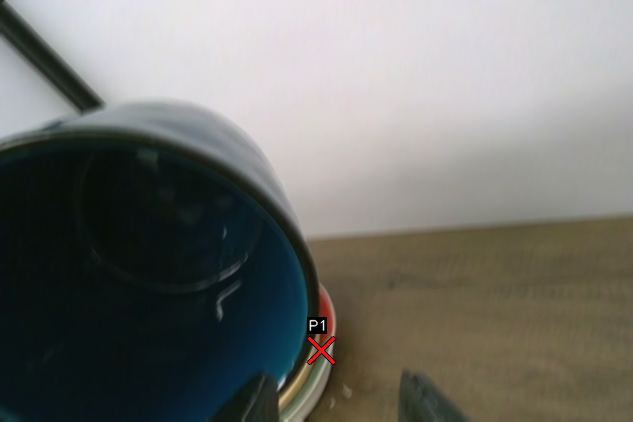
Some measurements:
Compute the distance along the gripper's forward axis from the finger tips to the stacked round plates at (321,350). Roughly 27.6 centimeters
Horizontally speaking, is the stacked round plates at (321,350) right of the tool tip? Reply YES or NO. NO
